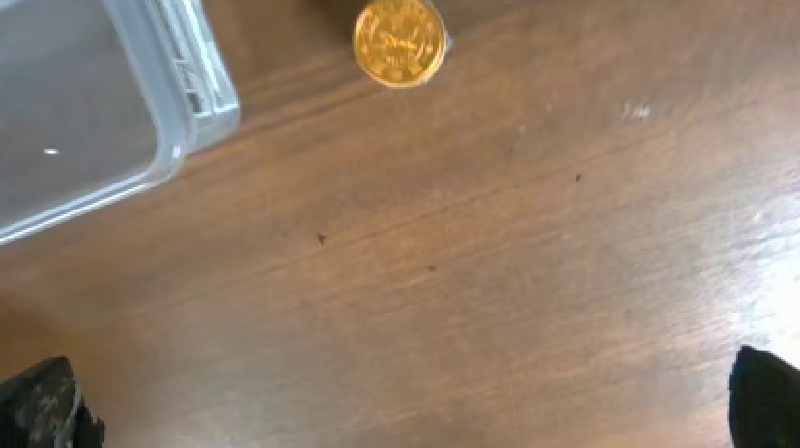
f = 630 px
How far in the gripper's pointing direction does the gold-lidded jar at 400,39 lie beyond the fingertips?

Approximately 193 millimetres.

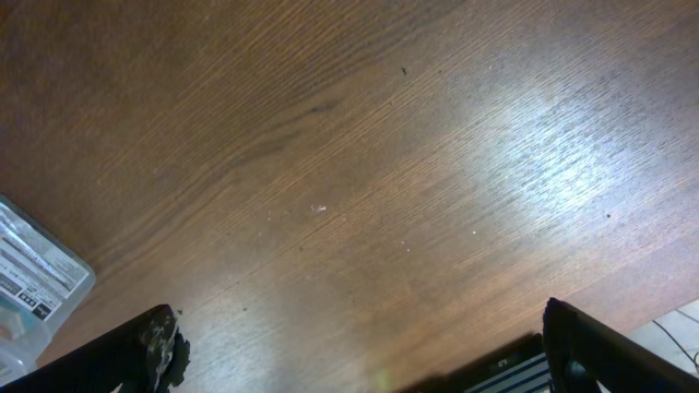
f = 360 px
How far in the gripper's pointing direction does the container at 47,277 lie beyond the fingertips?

Approximately 143 millimetres.

